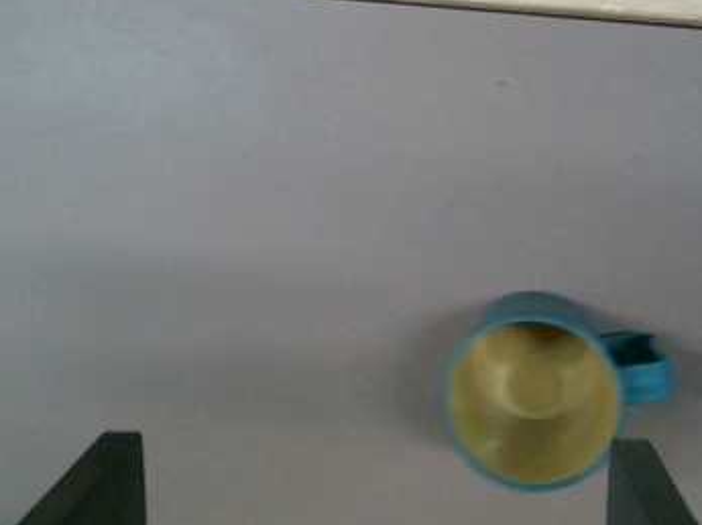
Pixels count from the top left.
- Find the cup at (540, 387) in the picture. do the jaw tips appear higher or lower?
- Lower.
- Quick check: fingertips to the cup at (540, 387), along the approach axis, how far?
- Roughly 28 cm.
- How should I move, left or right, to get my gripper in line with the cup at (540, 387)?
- Right.
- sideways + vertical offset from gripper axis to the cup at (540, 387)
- 7 cm right, 8 cm down.
